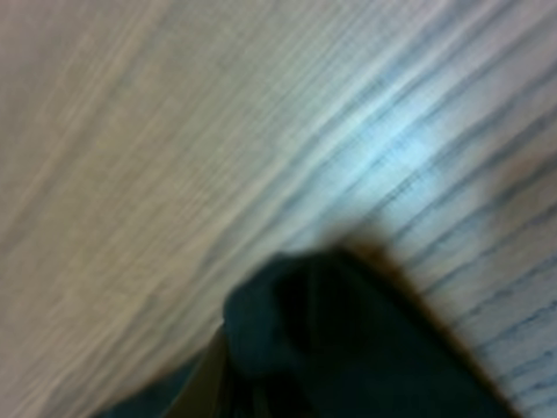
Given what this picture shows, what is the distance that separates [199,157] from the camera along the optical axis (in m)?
0.15

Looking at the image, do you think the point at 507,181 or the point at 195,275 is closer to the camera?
the point at 507,181

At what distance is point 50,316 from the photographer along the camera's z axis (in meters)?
0.21

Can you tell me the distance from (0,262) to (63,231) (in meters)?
0.07

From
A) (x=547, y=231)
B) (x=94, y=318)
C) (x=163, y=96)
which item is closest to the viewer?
(x=547, y=231)

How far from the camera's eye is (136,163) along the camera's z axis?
168 mm

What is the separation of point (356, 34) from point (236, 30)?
0.151 feet

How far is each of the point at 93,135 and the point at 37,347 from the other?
0.14 m

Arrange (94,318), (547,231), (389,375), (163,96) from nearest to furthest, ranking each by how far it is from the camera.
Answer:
(547,231) < (389,375) < (163,96) < (94,318)

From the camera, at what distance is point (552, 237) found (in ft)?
0.36

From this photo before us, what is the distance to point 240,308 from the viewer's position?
152 mm

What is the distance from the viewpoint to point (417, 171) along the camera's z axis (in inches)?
4.78

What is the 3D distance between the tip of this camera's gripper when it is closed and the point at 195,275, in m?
0.07

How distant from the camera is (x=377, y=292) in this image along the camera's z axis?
12.9 cm

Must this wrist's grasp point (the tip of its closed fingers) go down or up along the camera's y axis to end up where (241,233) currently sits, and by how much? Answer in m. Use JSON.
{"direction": "up", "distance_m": 0.025}

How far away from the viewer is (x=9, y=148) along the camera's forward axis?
206mm

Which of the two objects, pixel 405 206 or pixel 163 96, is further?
pixel 163 96

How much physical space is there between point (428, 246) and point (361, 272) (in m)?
0.02

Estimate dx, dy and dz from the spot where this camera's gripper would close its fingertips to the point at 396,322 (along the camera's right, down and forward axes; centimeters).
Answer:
(4.8, 0.3, 3.3)

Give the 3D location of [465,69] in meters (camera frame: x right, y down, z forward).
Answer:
(0.053, -0.040, 0.113)

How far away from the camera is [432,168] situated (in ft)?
0.39

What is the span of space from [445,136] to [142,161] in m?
0.12

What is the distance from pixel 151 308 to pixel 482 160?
0.15 metres

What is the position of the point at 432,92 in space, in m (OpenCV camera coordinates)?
(0.046, -0.035, 0.117)

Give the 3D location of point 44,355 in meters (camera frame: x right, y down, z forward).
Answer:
(-0.142, 0.089, 0.214)

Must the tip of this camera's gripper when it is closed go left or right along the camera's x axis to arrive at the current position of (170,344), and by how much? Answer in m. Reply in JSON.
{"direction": "left", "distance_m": 0.041}

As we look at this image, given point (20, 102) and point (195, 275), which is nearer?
point (195, 275)
